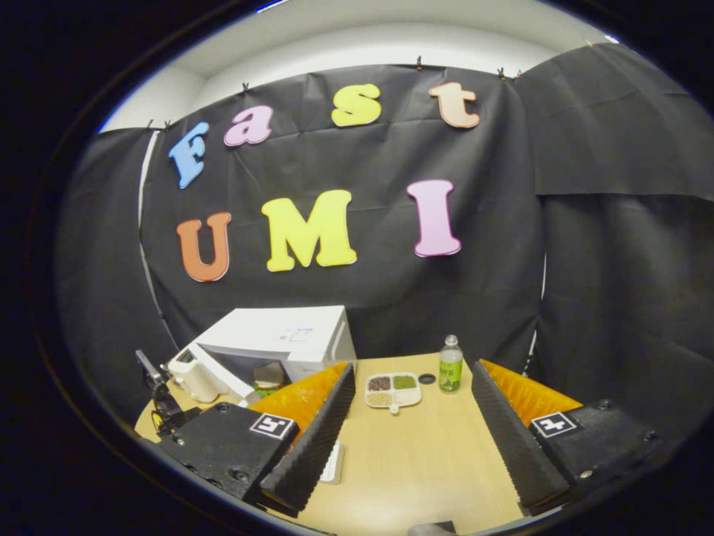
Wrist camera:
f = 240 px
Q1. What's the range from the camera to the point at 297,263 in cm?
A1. 92.0

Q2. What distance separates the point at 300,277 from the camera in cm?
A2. 92.1

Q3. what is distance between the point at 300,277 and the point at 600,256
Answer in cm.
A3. 107.9

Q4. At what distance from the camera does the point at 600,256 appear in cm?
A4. 43.6

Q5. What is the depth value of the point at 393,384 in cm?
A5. 63.5

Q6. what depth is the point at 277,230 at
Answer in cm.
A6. 89.3

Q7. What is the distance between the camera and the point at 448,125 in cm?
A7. 72.9

